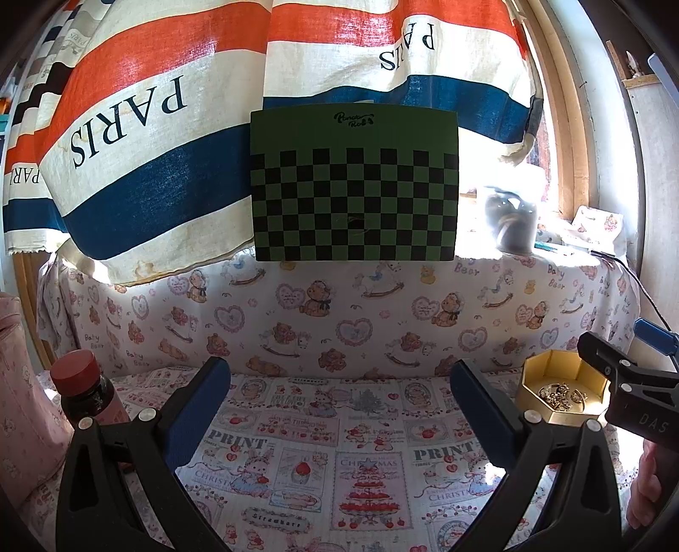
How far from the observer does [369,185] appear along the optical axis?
192 millimetres

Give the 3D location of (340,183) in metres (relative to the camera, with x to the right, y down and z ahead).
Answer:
(0.002, -0.078, 0.193)

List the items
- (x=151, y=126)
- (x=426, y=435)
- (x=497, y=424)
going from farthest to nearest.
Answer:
(x=426, y=435)
(x=151, y=126)
(x=497, y=424)

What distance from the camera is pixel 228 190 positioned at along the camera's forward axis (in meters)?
0.192

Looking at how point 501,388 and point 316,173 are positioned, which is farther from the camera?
point 501,388

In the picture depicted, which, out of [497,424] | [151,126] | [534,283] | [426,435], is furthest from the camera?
[534,283]

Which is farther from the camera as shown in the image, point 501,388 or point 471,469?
point 501,388

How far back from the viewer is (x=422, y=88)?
0.203 m

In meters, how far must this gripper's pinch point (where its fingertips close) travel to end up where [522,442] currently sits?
0.097

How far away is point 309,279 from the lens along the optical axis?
0.794 ft

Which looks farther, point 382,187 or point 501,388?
point 501,388

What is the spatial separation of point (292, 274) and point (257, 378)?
131 millimetres

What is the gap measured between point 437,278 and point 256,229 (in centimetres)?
17.1

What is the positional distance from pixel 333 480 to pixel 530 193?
329mm

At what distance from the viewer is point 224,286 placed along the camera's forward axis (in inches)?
9.78

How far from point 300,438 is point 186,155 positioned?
250 millimetres

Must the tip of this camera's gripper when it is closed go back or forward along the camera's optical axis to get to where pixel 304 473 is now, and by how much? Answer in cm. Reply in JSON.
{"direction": "forward", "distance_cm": 2.5}

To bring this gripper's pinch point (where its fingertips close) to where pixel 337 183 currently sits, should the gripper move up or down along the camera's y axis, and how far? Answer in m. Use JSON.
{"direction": "up", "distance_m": 0.112}

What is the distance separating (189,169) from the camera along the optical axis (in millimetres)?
170

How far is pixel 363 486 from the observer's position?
0.478ft

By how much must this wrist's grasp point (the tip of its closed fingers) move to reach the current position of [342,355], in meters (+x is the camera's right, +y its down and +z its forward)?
(0.005, 0.041, 0.137)

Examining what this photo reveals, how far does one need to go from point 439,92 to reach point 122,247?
1.219 ft

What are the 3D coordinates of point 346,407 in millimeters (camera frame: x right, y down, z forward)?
(8, 121, 233)

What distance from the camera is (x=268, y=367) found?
0.275 meters

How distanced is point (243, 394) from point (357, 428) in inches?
4.86

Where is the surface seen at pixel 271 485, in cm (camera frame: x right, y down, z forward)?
(-4.7, 14.5, 14.1)

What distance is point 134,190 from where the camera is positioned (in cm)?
15.7
